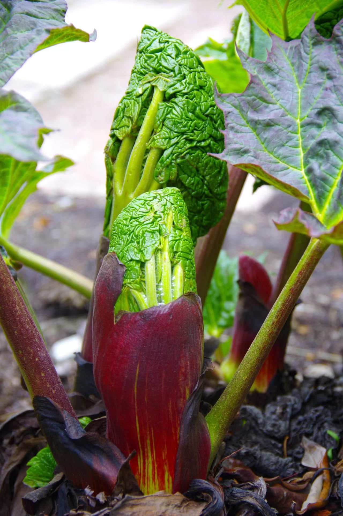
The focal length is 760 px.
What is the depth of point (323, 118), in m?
0.42
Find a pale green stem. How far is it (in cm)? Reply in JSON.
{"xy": [261, 347], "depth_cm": 41.4}
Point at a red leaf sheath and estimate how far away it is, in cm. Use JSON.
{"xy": [146, 374], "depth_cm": 39.9}
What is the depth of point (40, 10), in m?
0.42
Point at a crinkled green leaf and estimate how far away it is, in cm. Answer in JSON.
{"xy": [176, 126], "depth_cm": 43.9}
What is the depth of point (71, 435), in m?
0.41
